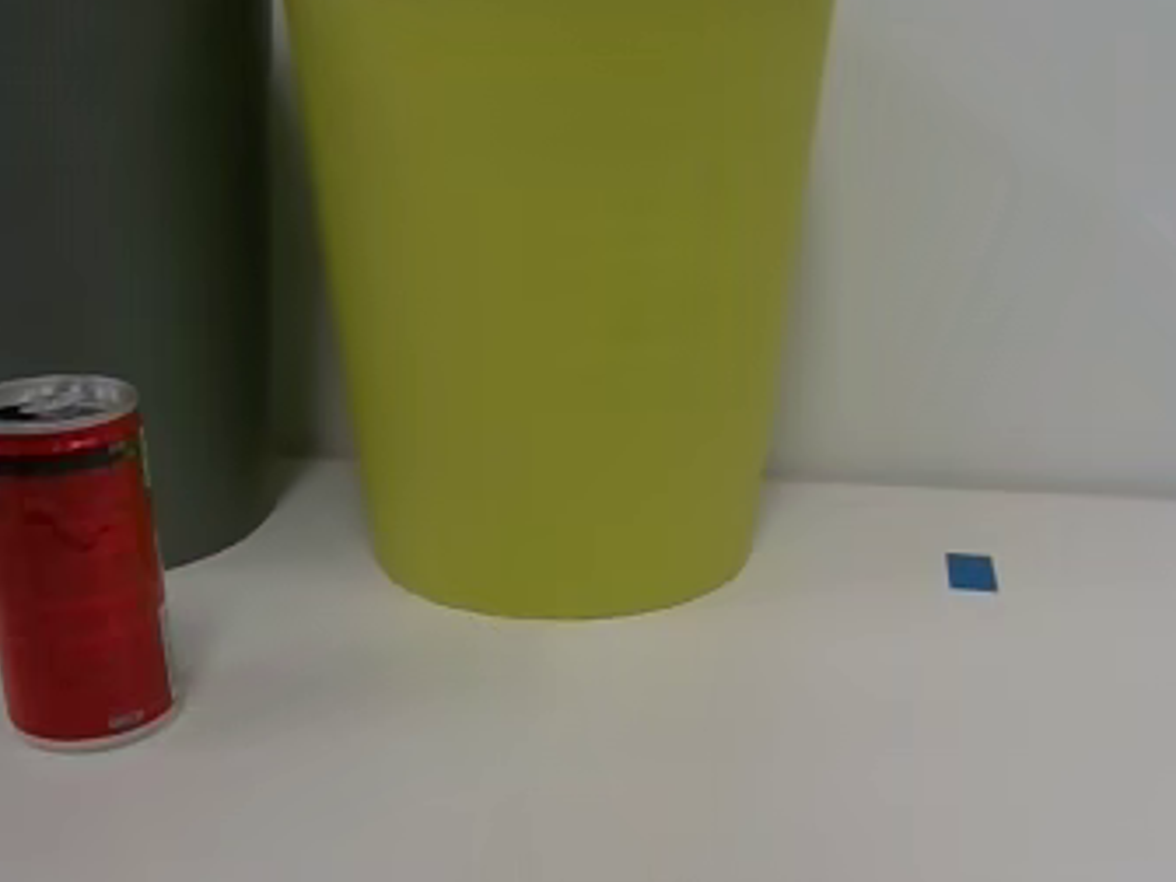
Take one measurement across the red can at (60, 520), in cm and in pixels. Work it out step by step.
Actual size ≈ 11.2 cm
Edge pixels: (40, 380), (92, 744)
Size in the image = √((92 - 40)² + (744 - 380)²) = 368 px
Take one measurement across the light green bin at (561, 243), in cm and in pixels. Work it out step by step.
Actual size ≈ 16.5 cm
Edge pixels: (330, 273), (789, 273)
Size in the image = 789 - 330 = 459 px
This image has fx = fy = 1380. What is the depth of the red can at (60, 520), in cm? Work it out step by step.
Depth = focal length · actual size / size in the image = 1380 · 11.2 / 368 = 42.0 cm
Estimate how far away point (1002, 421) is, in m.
0.645
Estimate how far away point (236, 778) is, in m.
0.411
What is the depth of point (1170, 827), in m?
0.395
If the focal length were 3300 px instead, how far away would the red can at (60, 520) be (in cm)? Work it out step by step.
Depth = focal length · actual size / size in the image = 3300 · 11.2 / 368 = 100.4 cm
